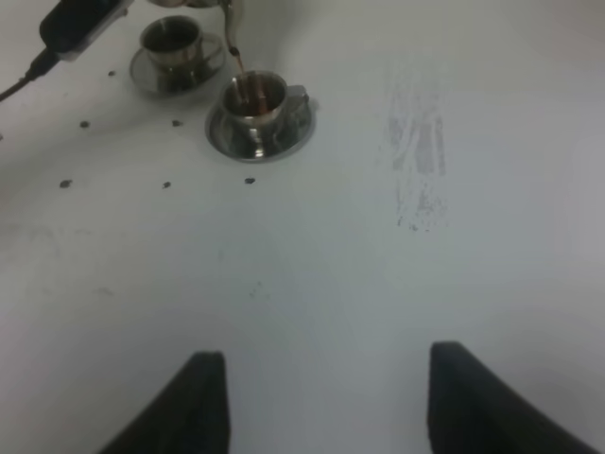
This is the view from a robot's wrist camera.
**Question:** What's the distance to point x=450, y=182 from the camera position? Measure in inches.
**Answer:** 17.4 in.

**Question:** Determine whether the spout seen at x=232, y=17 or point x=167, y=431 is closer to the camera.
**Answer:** Point x=167, y=431.

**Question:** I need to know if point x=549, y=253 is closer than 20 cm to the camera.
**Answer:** Nope.

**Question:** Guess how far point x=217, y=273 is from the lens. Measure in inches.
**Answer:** 16.2 in.

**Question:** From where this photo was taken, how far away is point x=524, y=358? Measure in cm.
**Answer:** 35.2 cm.

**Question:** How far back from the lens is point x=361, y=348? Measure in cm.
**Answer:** 36.7 cm.

